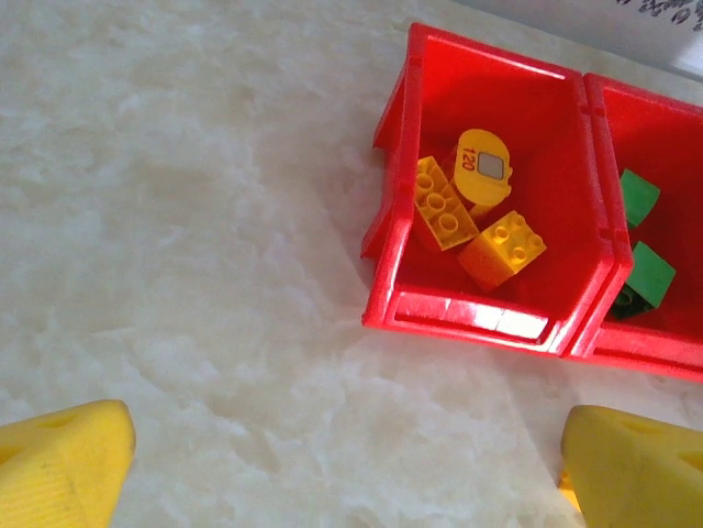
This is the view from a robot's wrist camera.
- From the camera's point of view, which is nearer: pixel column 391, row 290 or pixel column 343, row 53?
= pixel column 391, row 290
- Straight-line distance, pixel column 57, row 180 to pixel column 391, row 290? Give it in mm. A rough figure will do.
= 211
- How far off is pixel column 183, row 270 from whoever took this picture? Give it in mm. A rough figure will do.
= 254
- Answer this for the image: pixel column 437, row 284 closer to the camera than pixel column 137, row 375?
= No.
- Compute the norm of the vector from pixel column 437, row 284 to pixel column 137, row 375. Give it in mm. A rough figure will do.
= 185
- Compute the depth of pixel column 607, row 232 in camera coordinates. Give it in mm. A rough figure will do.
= 231
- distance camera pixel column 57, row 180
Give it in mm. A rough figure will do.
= 258
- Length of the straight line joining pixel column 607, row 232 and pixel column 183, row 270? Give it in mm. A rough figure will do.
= 239
